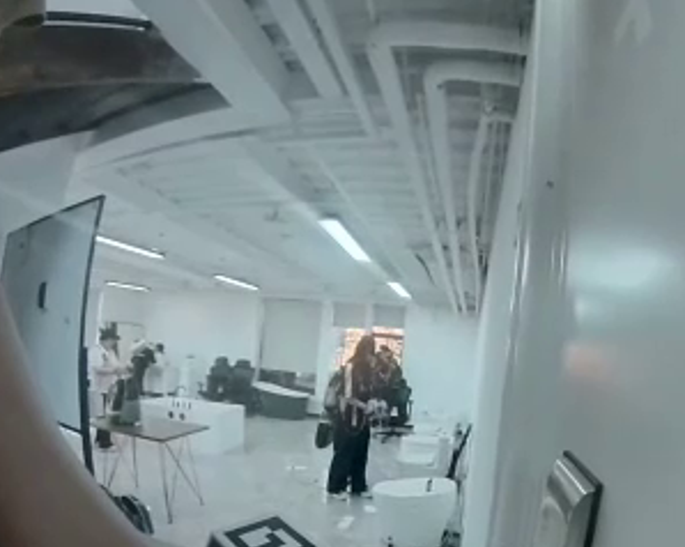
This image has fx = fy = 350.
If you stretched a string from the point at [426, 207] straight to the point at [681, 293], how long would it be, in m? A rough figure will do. around 2.36 m
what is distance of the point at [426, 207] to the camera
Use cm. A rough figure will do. around 237 cm
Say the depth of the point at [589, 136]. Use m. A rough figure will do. around 0.23 m
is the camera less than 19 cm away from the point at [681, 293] yes
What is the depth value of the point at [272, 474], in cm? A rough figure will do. around 362 cm
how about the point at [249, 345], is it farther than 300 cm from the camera yes
